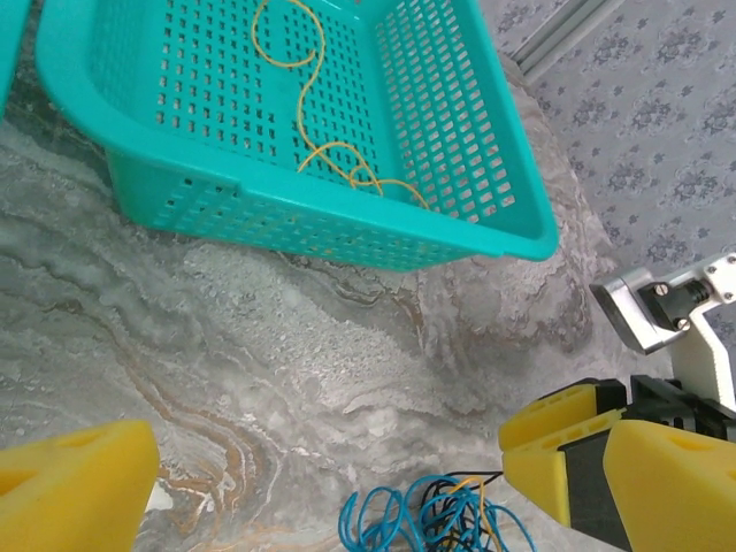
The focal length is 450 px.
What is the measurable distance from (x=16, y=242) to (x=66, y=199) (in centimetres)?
3.1

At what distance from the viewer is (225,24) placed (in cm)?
33.4

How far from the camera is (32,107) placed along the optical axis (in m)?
0.23

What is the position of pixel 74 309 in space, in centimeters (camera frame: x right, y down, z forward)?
(-13.6, 1.5, 20.3)

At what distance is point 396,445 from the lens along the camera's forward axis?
0.27 m

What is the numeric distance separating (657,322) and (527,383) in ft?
0.54

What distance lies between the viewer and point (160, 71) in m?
0.28

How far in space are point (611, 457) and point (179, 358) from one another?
0.634ft

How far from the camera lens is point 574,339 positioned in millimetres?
435

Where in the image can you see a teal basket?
(288, 217)

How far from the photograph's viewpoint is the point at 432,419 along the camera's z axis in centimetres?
29.6

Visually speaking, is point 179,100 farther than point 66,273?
Yes

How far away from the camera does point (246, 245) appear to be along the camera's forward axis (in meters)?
0.27

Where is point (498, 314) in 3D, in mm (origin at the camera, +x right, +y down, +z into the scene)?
(106, 32, 382)

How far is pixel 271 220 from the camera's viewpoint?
22.0 cm

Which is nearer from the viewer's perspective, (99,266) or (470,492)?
(99,266)

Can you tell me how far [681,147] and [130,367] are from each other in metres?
0.68

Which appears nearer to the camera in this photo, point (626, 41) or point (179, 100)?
point (179, 100)

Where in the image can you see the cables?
(431,520)
